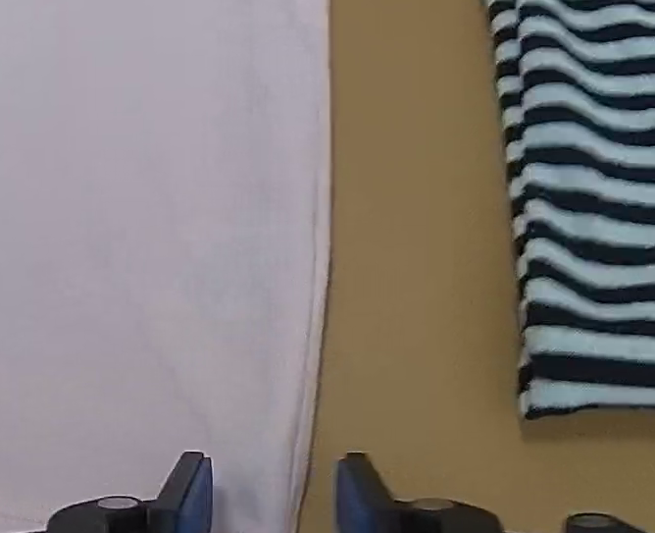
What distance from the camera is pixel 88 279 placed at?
0.186 m

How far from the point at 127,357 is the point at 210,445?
0.112 feet

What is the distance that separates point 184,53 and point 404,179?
0.263 ft

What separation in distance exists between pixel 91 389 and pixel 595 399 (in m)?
0.123

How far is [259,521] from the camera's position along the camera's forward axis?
0.149 metres

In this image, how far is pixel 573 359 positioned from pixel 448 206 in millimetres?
56

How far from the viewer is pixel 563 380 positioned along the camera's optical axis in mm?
175

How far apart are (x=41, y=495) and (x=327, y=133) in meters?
0.127

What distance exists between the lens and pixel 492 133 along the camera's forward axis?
0.716ft

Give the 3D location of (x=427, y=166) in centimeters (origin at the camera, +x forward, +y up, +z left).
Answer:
(21.1, 2.9, -2.9)

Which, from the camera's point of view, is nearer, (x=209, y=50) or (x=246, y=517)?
(x=246, y=517)

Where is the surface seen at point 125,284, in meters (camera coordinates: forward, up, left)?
(0.187, -0.004, 0.053)

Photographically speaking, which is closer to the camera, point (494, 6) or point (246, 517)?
point (246, 517)

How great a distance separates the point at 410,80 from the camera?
225mm

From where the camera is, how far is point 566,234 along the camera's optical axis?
7.58 inches

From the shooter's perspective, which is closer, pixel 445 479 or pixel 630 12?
pixel 445 479

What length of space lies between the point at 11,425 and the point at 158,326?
0.046 metres

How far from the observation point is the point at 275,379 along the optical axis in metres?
0.174

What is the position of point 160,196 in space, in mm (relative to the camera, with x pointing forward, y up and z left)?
(199, 20, 46)

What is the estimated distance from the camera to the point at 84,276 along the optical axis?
0.612 feet

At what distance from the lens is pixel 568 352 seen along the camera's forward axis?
7.00 inches
